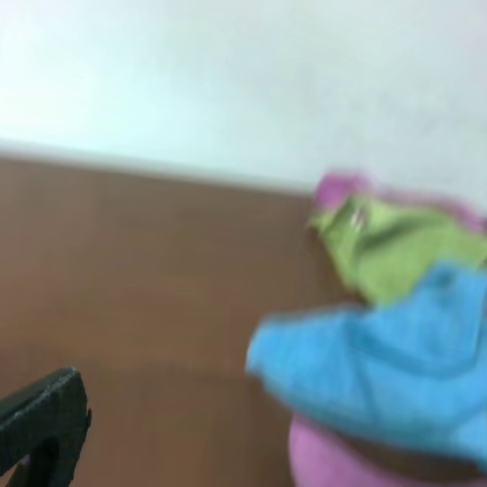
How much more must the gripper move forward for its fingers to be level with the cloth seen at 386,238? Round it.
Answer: It's 33 cm.
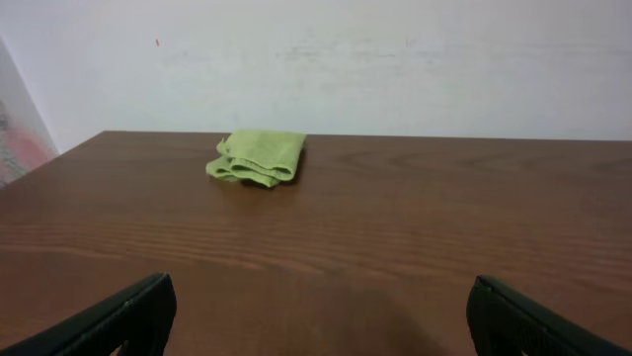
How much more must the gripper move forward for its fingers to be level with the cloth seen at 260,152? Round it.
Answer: It's 37 cm.
